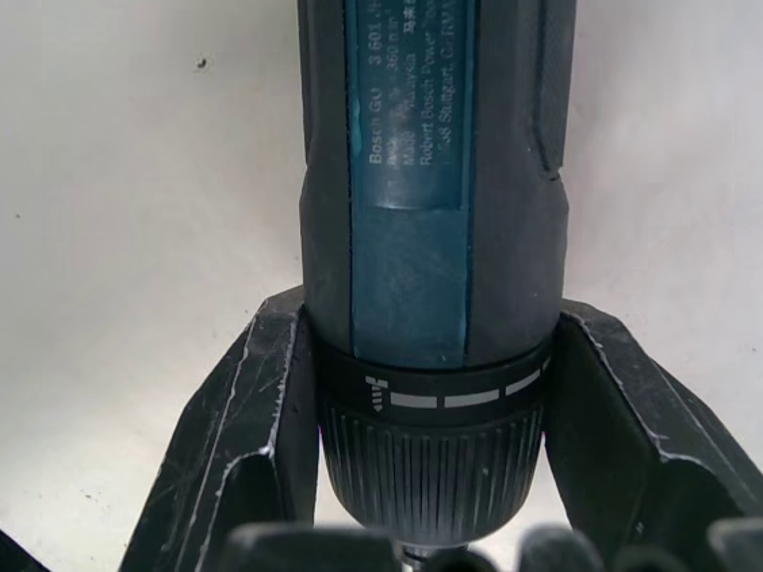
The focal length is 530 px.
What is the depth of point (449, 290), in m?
0.07
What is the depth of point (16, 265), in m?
0.12
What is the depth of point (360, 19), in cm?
6.1
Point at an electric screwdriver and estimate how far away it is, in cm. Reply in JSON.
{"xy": [437, 25], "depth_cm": 5.9}
